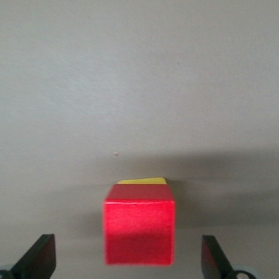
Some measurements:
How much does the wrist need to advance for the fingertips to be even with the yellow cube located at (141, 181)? 10.7 cm.
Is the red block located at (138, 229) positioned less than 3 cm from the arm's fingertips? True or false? True.
